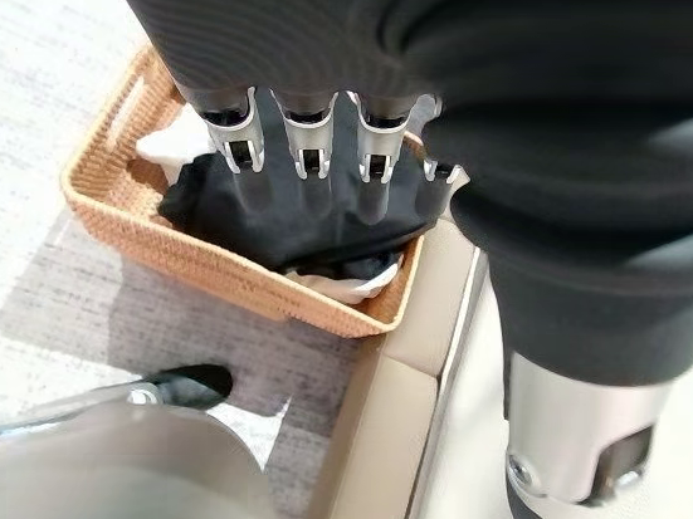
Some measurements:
Query: So how far away from us is pixel (177,314) in this picture? Answer in cm.
Result: about 57.8 centimeters
Query: Guess how far pixel (68,513) is from the lens. Answer in cm.
Result: about 15.1 centimeters
Query: Along the viewing direction, how far away is pixel (483,259)? Answer in cm.
Result: about 51.2 centimeters
Query: is pixel (548,370) further away than 2.5 centimeters from cam
Return a boolean.
Result: true
